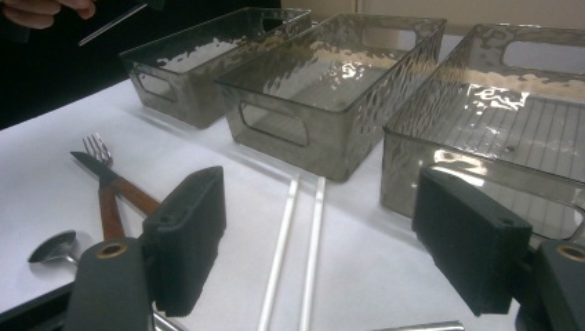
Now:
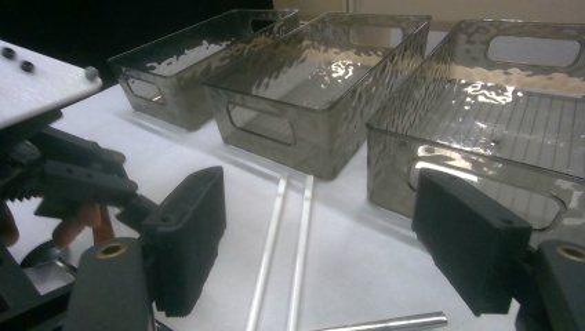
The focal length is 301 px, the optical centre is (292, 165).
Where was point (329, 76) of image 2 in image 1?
[339, 77]
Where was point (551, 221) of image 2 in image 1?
[572, 232]
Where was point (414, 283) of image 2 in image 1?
[428, 290]
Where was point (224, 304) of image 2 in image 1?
[234, 305]
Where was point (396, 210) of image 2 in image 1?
[410, 215]
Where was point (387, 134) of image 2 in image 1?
[403, 138]
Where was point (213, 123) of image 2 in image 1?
[223, 121]
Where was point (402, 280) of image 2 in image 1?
[415, 287]
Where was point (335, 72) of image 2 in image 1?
[346, 73]
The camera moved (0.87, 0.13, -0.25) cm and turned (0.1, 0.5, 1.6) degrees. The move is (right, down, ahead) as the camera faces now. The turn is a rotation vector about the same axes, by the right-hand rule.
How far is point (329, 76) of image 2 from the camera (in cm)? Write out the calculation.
Match in image 1: (339, 77)
Lens distortion: small
Without the rotation = (339, 77) rotated by (-0.1, -0.5, -1.6) degrees = (334, 76)
Parallax in x = 334 - 329 = 5 px, too small to triangulate
Depth by eye: about 45.6 cm
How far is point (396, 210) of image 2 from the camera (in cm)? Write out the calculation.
Match in image 1: (410, 215)
Lens distortion: small
Without the rotation = (410, 215) rotated by (-0.1, -0.5, -1.6) degrees = (408, 212)
Parallax in x = 408 - 396 = 12 px
Pixels from centre = 408 - 292 = 116 px
Depth = (focal length * move right - pixels from centre * move ahead) / parallax = (301 * 0.87 - 116 * (-0.25)) / 12 = (261.87 - (-29)) / 12 = 290.87 / 12 = 24.2 cm
